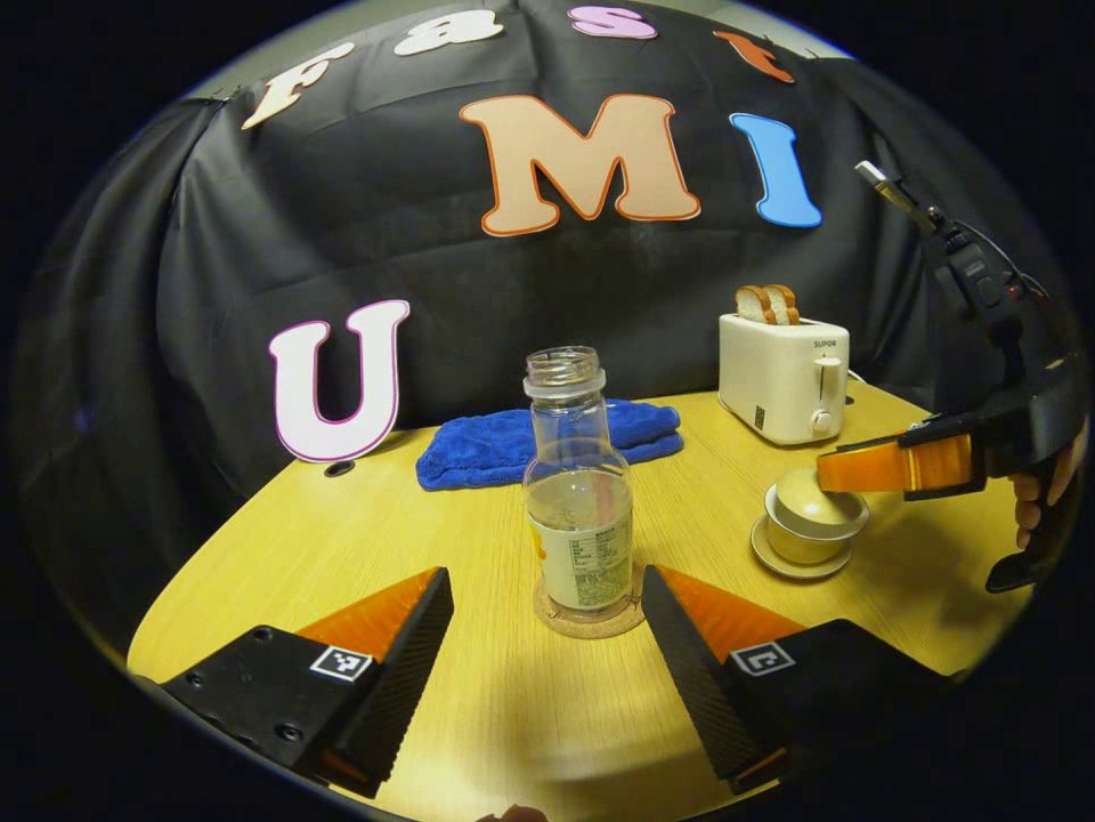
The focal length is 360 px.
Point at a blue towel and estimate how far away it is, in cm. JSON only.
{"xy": [478, 454], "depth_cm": 43.1}
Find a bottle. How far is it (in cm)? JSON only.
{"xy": [578, 498], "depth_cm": 17.0}
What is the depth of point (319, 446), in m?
0.515
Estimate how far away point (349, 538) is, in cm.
32.7
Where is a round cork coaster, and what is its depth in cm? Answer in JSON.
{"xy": [619, 623], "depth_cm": 20.1}
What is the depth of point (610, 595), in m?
0.197
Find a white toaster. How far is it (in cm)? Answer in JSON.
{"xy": [781, 361], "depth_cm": 35.2}
